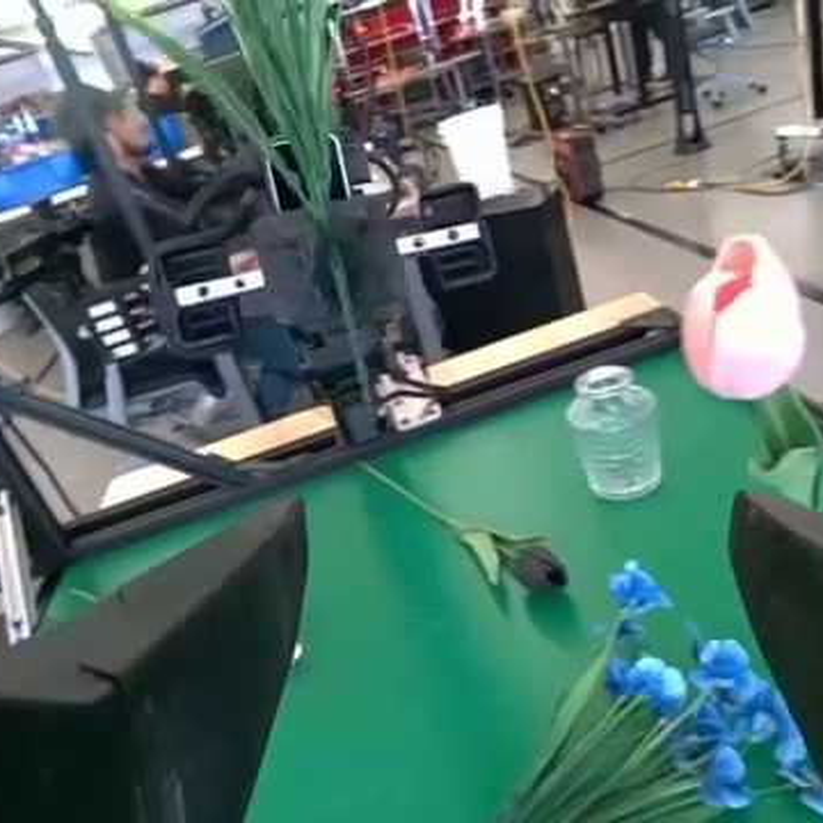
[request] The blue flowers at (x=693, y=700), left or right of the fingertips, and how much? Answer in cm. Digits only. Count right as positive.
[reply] 12.6
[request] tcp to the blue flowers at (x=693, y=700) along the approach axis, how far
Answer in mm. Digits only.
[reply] 223
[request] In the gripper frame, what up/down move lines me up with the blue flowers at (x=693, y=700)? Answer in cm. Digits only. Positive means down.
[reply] 23.5
